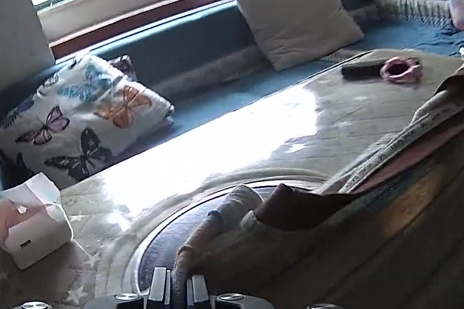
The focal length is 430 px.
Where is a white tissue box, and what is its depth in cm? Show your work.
Position in the image: (27, 221)
Opposite edges: (11, 188), (50, 252)
Apparent size = sqrt((50 - 11)^2 + (252 - 188)^2) = 75 px
Actual size ≈ 9.8 cm
Depth = focal length * actual size / apparent size = 430 * 9.8 / 75 = 56.2 cm
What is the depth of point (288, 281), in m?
0.187
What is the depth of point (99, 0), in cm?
249.6
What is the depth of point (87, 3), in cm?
247.8
